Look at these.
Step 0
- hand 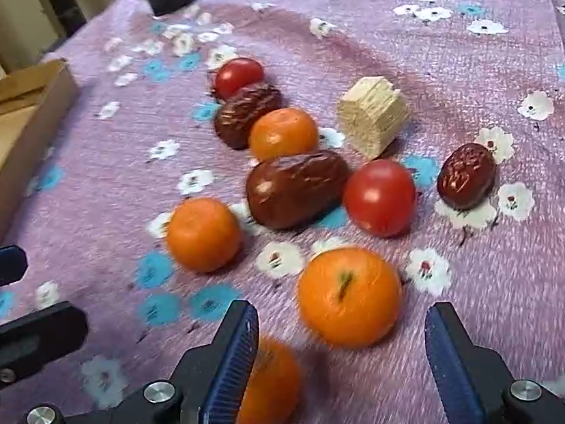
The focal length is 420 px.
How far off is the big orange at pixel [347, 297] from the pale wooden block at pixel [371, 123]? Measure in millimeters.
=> about 87 mm
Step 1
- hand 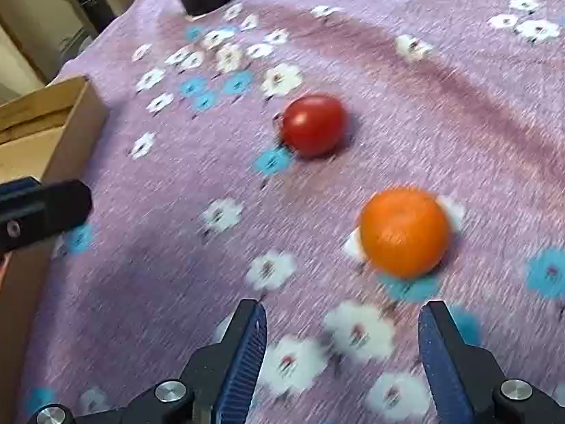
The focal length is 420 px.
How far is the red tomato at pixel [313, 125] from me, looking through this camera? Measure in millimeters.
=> about 189 mm
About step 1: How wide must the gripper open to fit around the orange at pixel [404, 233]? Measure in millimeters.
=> about 34 mm
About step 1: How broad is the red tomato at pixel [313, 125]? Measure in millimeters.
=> about 33 mm
